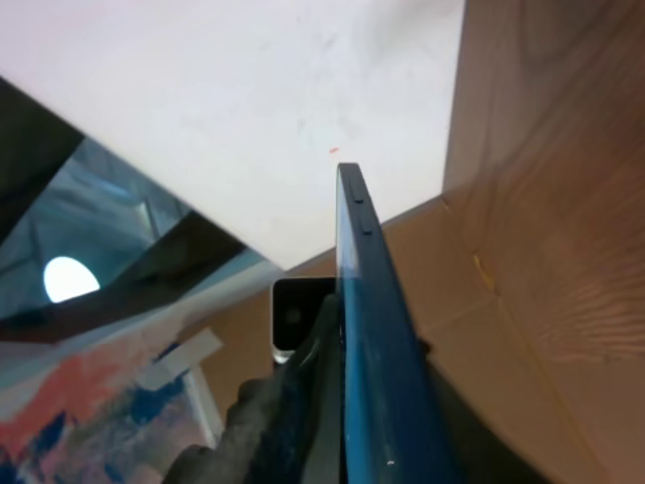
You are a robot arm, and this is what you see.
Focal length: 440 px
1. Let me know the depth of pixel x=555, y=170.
About 388 millimeters
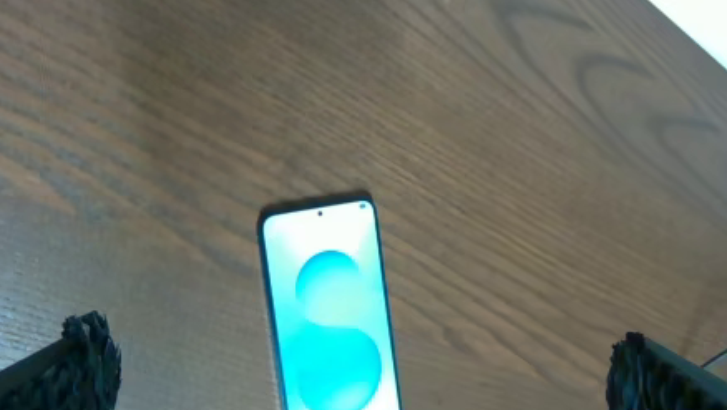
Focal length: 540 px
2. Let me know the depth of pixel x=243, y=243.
About 311 millimeters
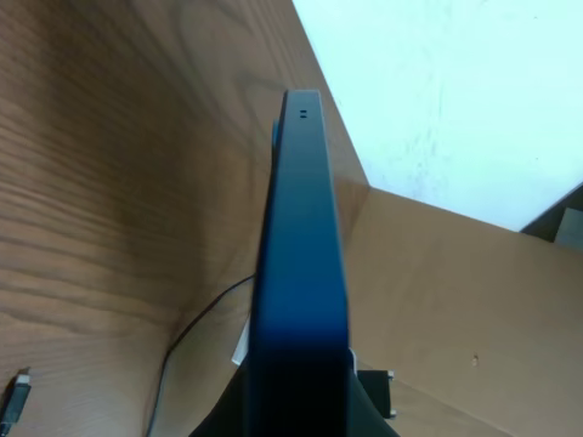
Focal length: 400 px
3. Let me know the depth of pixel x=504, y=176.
About 615 millimeters
